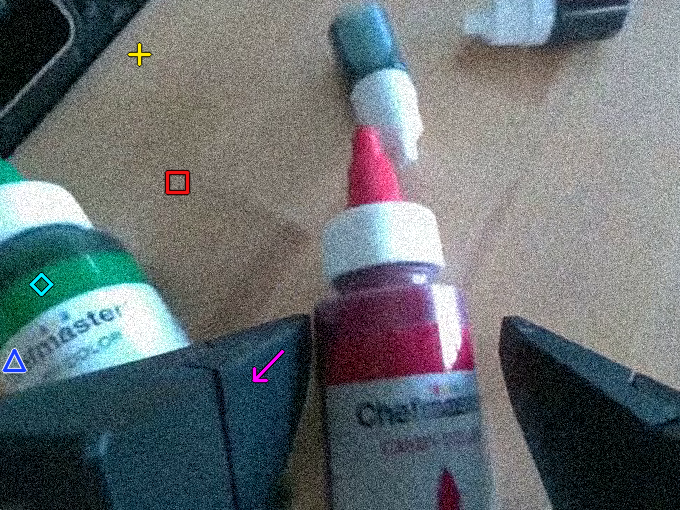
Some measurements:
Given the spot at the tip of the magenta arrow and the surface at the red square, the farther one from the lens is the surface at the red square.
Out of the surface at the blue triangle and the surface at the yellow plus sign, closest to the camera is the surface at the blue triangle.
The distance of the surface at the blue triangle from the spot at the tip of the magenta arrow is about six centimetres.
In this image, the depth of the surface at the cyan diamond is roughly ten centimetres.
